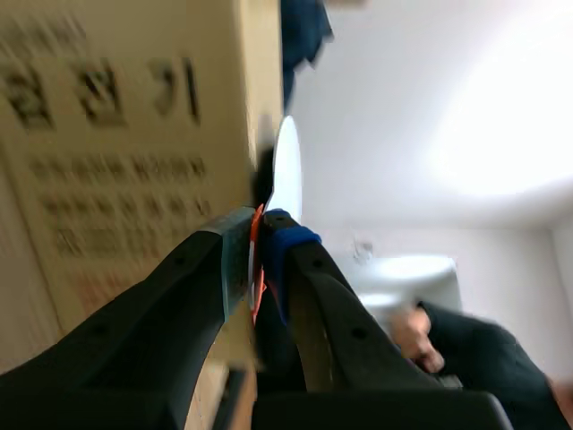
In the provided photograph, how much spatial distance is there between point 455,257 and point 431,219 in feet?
1.015

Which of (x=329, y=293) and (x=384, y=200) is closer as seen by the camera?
(x=329, y=293)

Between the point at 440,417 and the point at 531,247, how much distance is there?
8.969ft

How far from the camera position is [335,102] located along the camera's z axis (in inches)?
52.75

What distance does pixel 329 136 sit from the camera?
153.9cm

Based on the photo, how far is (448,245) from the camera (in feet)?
7.756

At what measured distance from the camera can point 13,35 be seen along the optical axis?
0.386 ft

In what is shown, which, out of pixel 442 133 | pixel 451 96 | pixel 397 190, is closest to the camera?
pixel 451 96

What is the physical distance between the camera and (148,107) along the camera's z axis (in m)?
0.122

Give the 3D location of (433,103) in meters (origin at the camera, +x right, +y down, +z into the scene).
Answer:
(0.532, -0.411, 1.307)

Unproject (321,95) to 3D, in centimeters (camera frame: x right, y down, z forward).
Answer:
(11.1, -43.9, 130.6)

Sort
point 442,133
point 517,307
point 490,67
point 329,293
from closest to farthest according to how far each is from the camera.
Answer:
point 329,293 < point 490,67 < point 442,133 < point 517,307

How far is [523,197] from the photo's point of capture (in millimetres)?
1937

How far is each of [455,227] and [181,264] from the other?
2568 mm

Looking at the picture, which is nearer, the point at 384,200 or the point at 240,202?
the point at 240,202

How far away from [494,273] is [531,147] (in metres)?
1.053

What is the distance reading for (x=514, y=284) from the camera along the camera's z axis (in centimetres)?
222.4

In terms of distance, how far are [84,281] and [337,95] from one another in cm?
126.7

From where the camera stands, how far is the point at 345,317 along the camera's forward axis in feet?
0.226

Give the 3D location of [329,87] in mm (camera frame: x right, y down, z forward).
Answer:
(137, -455, 1265)

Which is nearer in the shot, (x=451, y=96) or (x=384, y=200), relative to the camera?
(x=451, y=96)

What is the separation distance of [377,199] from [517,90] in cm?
97.7

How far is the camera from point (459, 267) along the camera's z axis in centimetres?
231.1
